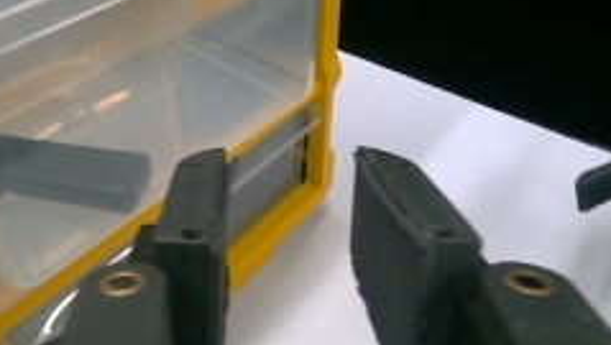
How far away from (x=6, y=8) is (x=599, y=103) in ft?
4.433

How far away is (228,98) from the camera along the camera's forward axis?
0.521 ft

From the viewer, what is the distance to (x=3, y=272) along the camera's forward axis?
120 millimetres

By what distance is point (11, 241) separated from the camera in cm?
11.7

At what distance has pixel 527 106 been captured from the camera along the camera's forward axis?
135.1 centimetres

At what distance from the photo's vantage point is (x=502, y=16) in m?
1.232

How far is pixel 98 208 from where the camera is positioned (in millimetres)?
133

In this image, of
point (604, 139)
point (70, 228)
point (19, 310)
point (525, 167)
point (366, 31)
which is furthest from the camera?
point (366, 31)

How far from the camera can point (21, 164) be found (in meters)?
0.111

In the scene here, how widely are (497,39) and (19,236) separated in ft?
4.225

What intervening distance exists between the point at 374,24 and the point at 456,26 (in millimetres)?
205

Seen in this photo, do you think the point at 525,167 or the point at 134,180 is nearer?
the point at 134,180

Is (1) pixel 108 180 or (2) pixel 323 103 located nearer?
(1) pixel 108 180

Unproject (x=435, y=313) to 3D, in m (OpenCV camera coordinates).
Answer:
(0.019, 0.020, 0.084)

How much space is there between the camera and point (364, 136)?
51.2 centimetres

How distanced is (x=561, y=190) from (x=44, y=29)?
45.8 cm

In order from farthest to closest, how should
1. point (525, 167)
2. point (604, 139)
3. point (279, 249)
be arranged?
1. point (604, 139)
2. point (525, 167)
3. point (279, 249)

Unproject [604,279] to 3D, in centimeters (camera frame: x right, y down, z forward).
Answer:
(20.2, 7.3, 40.7)

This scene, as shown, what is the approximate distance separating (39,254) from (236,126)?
6.9 cm

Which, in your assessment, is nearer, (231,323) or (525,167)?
(231,323)

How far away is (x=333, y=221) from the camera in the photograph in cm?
43.6

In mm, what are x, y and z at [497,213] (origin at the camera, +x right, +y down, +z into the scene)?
(145, 31, 450)

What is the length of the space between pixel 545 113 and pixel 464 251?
1.371 m
